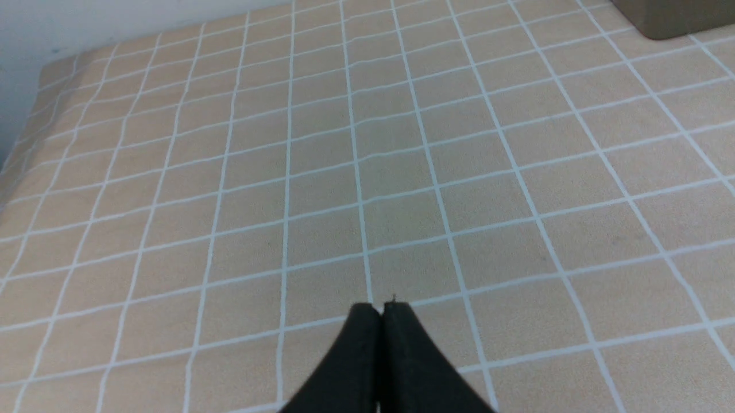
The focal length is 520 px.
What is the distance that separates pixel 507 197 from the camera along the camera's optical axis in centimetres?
29.0

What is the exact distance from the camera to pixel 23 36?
1.744ft

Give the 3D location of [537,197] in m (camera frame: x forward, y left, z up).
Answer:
(0.285, -0.092, 0.009)

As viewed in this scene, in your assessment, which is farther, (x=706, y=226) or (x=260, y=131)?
(x=260, y=131)

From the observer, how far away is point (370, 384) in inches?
3.21

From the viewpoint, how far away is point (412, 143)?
33.7 cm

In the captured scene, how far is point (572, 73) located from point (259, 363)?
0.271 meters

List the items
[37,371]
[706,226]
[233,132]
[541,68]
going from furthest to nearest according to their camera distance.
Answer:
[233,132], [541,68], [37,371], [706,226]

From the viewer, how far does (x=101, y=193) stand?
0.366 metres

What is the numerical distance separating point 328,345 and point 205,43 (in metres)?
0.350

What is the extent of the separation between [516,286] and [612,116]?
0.448 feet

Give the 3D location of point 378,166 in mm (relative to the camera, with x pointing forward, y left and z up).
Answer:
(328, -5, 30)

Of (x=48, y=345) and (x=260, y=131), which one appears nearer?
(x=48, y=345)

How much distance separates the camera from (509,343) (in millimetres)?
233

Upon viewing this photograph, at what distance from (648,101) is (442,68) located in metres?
0.140

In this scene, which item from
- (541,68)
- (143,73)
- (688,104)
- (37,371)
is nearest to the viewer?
(37,371)

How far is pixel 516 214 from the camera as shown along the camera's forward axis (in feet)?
0.922

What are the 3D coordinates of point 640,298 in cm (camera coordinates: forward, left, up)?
(23.5, -12.2, -3.9)

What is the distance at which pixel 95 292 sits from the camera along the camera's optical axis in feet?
0.999

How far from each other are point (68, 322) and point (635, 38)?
403 mm

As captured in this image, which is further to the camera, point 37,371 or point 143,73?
point 143,73

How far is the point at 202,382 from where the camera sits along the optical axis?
25.2cm

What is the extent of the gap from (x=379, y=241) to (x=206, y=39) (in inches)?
12.36
